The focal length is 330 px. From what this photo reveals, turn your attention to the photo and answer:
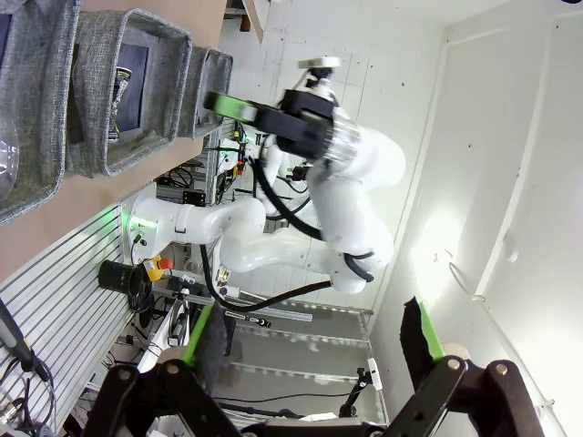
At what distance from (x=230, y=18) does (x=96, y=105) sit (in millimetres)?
3458

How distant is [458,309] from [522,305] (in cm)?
75.1

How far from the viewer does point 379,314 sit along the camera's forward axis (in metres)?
4.17

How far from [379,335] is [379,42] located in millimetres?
3510

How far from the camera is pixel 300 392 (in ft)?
9.98

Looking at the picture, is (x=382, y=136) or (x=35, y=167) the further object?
(x=382, y=136)

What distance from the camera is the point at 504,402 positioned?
0.251 feet

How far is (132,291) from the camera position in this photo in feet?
2.73

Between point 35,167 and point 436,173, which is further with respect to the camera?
point 436,173

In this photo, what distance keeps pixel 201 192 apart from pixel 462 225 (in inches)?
80.88

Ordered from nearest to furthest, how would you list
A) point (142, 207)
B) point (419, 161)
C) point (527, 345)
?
point (142, 207), point (527, 345), point (419, 161)

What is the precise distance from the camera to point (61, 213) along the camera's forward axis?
15.19 inches

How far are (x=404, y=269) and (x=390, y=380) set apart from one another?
127.3 cm

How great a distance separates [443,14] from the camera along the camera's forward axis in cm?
266.1

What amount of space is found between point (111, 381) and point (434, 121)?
378.0 cm

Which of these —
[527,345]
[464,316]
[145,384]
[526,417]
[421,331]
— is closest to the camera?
[526,417]

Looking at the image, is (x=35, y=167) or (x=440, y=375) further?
(x=35, y=167)

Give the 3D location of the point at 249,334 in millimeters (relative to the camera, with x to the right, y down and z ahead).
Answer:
(-541, 1310, 3714)

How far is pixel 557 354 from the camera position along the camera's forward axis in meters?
1.22

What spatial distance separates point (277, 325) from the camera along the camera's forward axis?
391.8cm

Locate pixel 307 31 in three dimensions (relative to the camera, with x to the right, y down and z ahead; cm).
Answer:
(12.9, -203.0, 309.5)

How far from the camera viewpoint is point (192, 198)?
2130 mm

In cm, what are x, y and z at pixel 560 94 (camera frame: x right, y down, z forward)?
(155.9, -75.8, 137.5)
